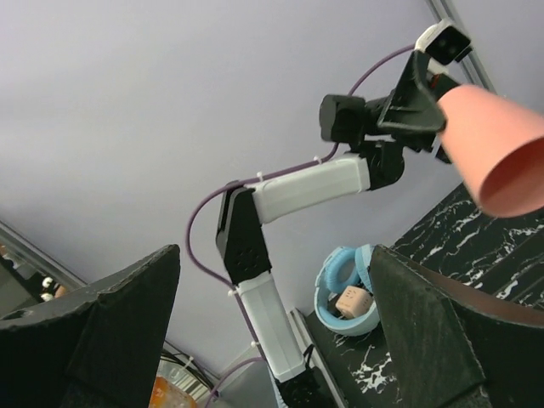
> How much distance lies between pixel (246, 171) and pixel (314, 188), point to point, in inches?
12.7
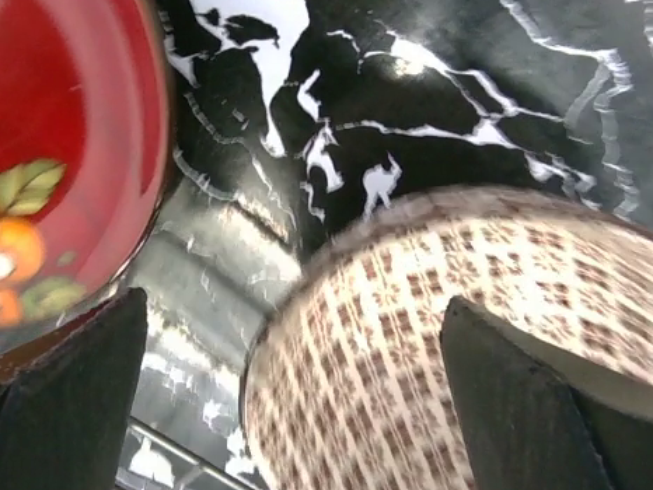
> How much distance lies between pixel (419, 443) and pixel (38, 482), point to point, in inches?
4.8
